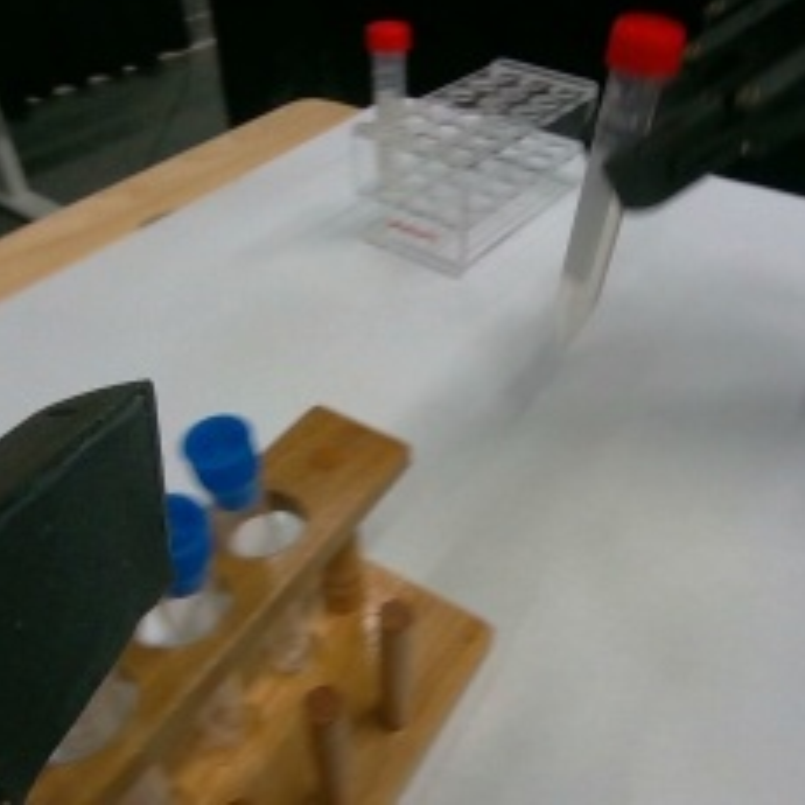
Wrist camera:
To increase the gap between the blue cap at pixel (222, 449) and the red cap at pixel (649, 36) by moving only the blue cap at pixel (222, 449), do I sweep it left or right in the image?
left
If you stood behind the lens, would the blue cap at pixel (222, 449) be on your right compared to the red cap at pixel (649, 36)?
no
